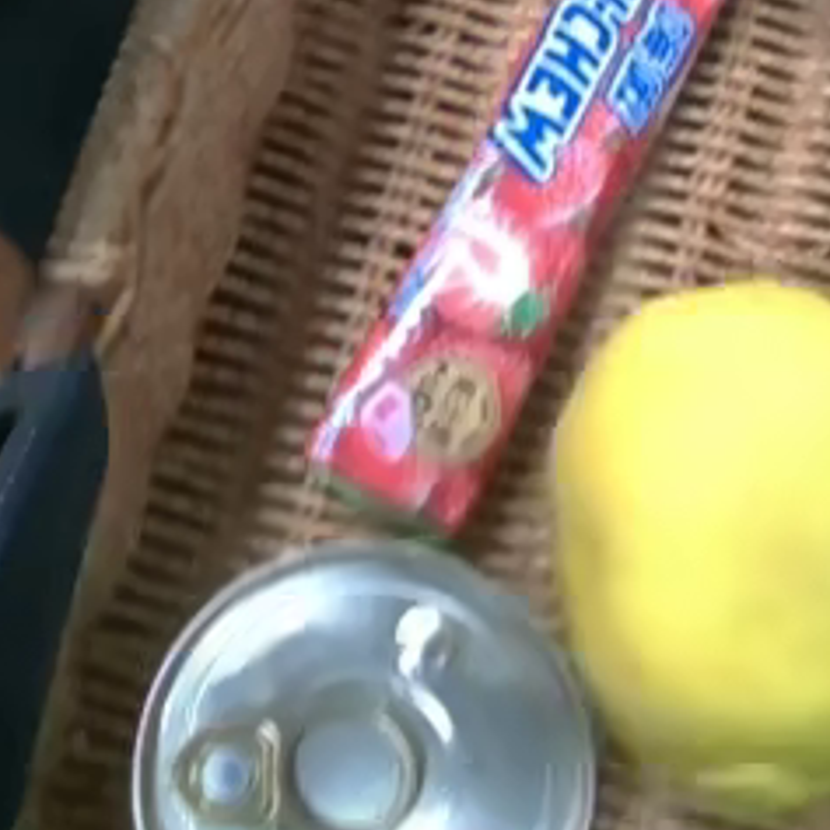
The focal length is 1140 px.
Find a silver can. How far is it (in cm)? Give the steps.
Pixel: (365, 740)
Opposite edges: (134, 782), (593, 782)
Apparent size = 593 - 134 = 459 px
True size ≈ 6.6 cm
Depth = focal length * true size / apparent size = 1140 * 6.6 / 459 = 16.4 cm
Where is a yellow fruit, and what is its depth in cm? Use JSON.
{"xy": [754, 632], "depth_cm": 14.5}
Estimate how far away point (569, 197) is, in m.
0.21
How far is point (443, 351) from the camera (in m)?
0.20
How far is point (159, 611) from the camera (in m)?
0.20
